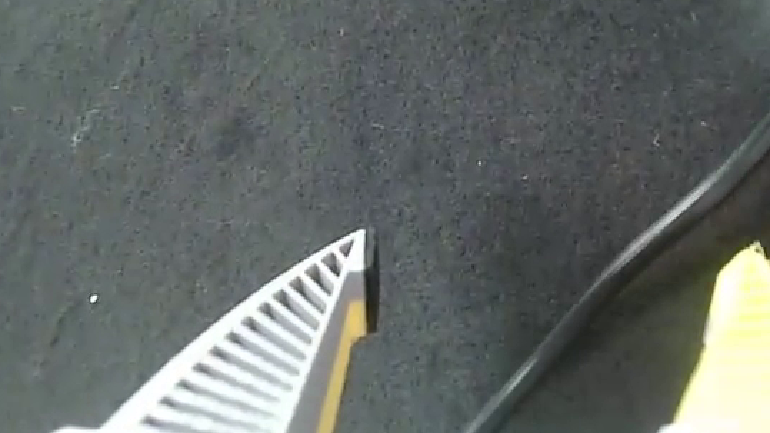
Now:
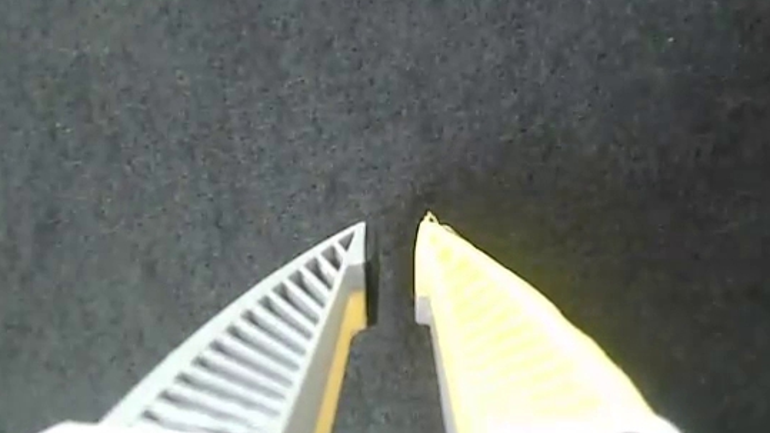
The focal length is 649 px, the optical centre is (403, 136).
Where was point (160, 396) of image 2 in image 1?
on the gripper
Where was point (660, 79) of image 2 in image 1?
hidden
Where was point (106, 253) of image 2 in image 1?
hidden
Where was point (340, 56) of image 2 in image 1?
[445, 242]
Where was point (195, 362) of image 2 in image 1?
on the gripper
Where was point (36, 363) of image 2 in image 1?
out of view
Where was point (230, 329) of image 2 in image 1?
on the gripper
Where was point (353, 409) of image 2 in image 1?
out of view
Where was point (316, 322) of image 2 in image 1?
on the gripper
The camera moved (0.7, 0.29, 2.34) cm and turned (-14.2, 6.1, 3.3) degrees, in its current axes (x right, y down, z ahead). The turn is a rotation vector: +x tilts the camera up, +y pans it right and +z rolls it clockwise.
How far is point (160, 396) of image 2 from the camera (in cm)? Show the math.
Same point in image 1: it moves with the camera, so can't triangulate
Estimated depth ≈ 8.4 cm
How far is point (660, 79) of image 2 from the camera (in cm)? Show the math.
Same point in image 1: hidden, so can't triangulate
Estimated depth ≈ 12.4 cm
